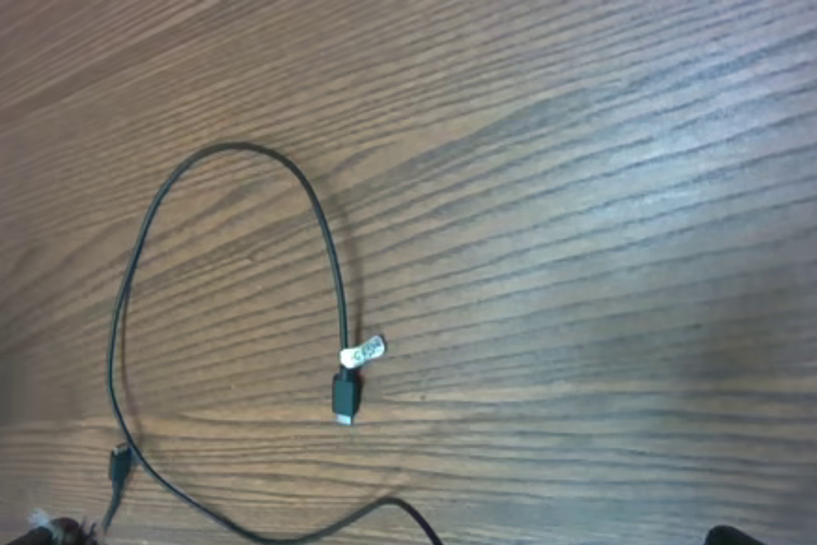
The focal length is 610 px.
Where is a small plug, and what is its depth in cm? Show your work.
Location: (346, 381)
Endpoints: (346, 368), (346, 424)
Span in the image = 424 - 368 = 56 px
Physical span ≈ 2.9 cm
Depth = focal length × physical span / span in the image = 610 × 2.9 / 56 = 31.6 cm
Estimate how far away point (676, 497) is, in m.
0.251
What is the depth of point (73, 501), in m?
0.418
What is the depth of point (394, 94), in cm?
27.8
